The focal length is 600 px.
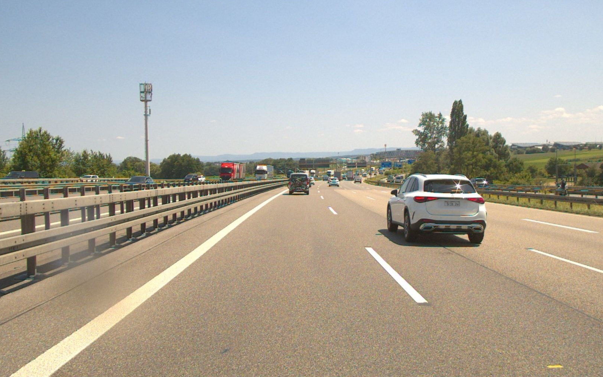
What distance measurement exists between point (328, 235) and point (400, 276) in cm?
661

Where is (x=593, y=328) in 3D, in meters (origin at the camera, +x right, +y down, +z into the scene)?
(3.09, 1.41, 6.35)

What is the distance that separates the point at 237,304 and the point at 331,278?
224cm

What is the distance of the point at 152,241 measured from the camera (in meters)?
14.4

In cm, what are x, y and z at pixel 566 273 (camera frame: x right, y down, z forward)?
(446, 136, 1008)

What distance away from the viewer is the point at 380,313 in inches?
271

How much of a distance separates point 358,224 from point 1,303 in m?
13.7

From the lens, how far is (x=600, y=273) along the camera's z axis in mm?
10128

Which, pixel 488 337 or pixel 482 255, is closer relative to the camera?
pixel 488 337

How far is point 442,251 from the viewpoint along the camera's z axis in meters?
12.9

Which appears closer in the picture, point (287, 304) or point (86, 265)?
point (287, 304)

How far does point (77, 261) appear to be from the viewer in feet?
36.3

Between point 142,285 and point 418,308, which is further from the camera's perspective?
point 142,285

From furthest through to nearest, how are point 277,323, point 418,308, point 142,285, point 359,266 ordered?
point 359,266 > point 142,285 > point 418,308 > point 277,323

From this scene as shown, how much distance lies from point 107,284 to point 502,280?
233 inches

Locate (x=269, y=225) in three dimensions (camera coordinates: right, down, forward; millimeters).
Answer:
(-1025, 1132, 19246)

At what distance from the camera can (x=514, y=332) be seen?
6.17m

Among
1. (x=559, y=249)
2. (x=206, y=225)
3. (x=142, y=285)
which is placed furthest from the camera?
(x=206, y=225)

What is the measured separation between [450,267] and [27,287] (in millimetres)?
6804

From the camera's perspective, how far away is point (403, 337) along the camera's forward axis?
5.93 meters

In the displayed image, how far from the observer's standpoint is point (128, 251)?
41.1ft

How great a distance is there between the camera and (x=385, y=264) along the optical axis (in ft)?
35.9

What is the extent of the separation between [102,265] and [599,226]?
16698 mm
